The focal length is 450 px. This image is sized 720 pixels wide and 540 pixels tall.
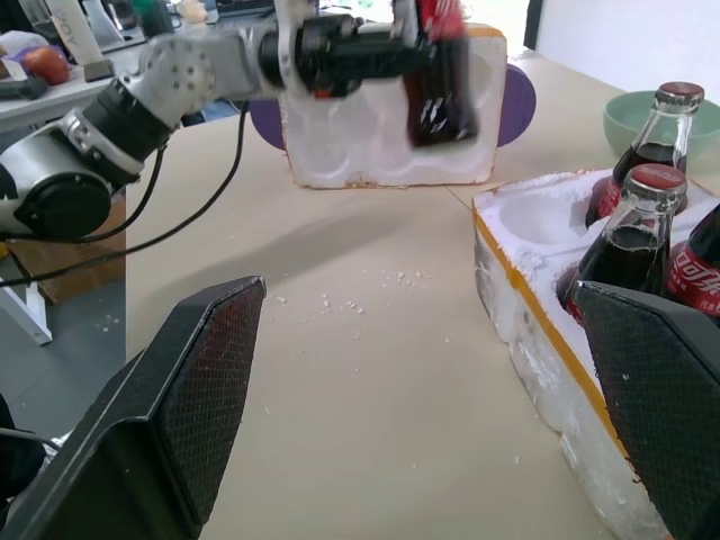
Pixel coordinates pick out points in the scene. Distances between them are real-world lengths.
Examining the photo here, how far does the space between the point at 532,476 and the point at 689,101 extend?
270 mm

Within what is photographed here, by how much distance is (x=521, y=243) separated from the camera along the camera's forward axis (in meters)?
0.32

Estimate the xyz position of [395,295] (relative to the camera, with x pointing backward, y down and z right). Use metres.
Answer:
(-0.437, 0.025, 0.040)

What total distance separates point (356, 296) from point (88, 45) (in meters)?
1.12

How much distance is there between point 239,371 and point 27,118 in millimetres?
1239

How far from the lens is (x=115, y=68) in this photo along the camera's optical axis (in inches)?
44.07

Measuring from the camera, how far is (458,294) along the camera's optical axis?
16.93 inches

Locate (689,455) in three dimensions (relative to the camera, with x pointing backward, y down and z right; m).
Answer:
(-0.065, 0.027, 0.050)

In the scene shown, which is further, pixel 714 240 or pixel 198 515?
pixel 714 240

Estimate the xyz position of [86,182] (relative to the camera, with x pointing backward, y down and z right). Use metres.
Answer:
(-0.321, -0.064, -0.197)

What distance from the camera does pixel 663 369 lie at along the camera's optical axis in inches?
2.79

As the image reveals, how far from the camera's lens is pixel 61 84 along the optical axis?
106.5 centimetres

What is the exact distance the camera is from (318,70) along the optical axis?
33.2cm

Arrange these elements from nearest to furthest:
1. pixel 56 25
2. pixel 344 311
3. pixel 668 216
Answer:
pixel 668 216 → pixel 344 311 → pixel 56 25

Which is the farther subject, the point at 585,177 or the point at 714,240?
the point at 585,177

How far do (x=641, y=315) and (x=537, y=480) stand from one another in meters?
0.27

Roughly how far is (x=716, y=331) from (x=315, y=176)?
525mm

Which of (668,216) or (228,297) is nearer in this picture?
(228,297)

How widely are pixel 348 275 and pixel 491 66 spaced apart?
0.872ft

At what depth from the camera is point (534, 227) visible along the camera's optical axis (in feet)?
1.21

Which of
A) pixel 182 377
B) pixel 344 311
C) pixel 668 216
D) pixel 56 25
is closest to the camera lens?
pixel 182 377

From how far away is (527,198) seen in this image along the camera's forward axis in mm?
367

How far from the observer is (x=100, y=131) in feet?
1.10
